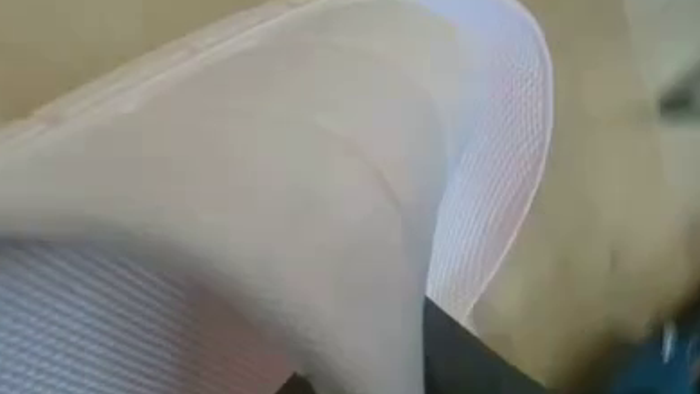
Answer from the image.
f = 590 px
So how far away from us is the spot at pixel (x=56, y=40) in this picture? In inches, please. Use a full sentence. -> Judging by eye, the spot at pixel (x=56, y=40) is 7.5 inches from the camera.
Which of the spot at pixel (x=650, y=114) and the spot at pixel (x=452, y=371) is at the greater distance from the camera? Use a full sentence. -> Of the spot at pixel (x=650, y=114) and the spot at pixel (x=452, y=371), the more distant from the viewpoint is the spot at pixel (x=650, y=114).
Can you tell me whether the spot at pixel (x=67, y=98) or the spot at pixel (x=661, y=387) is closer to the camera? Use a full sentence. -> Between the spot at pixel (x=661, y=387) and the spot at pixel (x=67, y=98), the nearer to the camera turns out to be the spot at pixel (x=67, y=98).
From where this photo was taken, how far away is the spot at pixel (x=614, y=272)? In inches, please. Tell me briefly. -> The depth of the spot at pixel (x=614, y=272) is 12.7 inches.
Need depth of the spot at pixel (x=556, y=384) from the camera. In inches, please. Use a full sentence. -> The picture puts the spot at pixel (x=556, y=384) at a depth of 12.2 inches.
